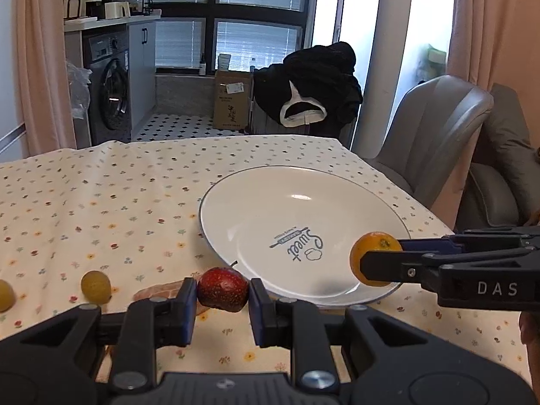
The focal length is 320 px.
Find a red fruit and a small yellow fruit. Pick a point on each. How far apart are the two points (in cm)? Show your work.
Red fruit: pixel (223, 288), depth ≈ 14.2 cm
Small yellow fruit: pixel (0, 298), depth ≈ 20.9 cm
Gap across the image ≈ 18.6 cm
Depth gap = 20.9 - 14.2 = 6.7 cm
Straight-line distance = √(gap across the image² + depth gap²) = √(18.6² + 6.7²) = 19.8 cm
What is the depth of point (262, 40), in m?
2.477
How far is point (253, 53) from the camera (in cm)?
255.5
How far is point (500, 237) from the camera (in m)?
0.153
